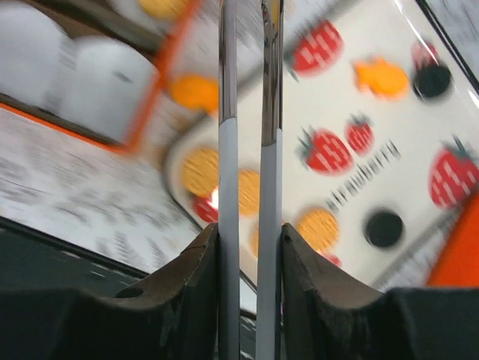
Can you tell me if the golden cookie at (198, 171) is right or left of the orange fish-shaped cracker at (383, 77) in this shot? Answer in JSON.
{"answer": "left"}
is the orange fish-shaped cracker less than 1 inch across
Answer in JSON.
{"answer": false}
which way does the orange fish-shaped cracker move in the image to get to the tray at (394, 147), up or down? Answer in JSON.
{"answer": "down"}
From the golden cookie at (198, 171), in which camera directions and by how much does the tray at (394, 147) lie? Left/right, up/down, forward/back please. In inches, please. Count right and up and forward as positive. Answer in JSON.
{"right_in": 8.6, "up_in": 1.2, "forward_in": 2.1}
